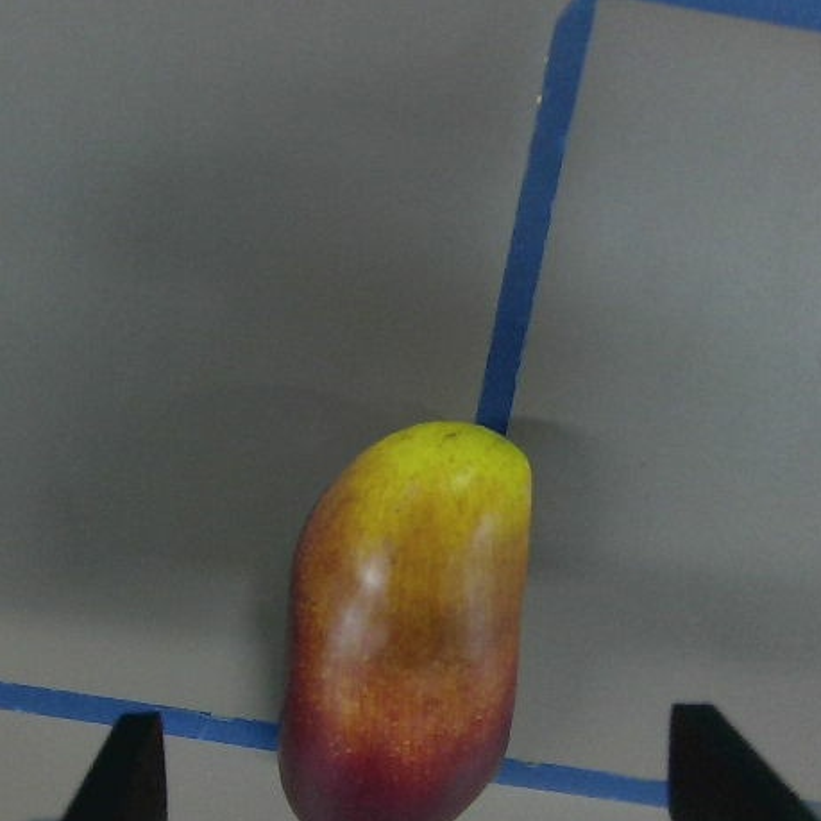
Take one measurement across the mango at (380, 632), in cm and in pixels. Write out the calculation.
Real size ≈ 5.7 cm
Edge pixels: (289, 624), (517, 645)
Size in pixels = √((517 − 289)² + (645 − 624)²) = 229 px
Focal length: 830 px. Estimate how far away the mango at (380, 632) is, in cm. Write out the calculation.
Depth = focal length × real size ÷ size in pixels = 830 × 5.7 ÷ 229 = 20.7 cm
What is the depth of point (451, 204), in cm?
22.7
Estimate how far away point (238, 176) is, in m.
0.227
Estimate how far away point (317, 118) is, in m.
0.224
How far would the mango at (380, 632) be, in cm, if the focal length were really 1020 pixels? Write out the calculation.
Depth = focal length × real size ÷ size in pixels = 1020 × 5.7 ÷ 229 = 25.4 cm
